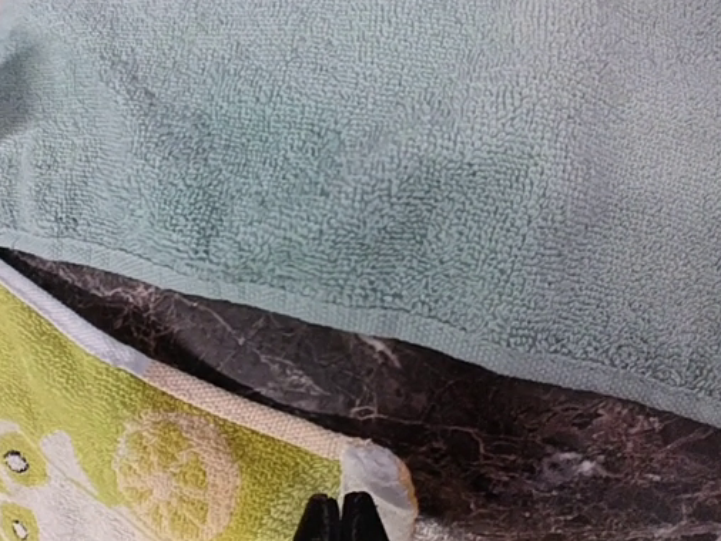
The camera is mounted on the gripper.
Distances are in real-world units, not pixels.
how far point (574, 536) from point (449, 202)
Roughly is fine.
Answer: 9 cm
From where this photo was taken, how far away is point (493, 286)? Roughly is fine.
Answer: 10 cm
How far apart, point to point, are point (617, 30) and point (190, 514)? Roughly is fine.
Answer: 17 cm
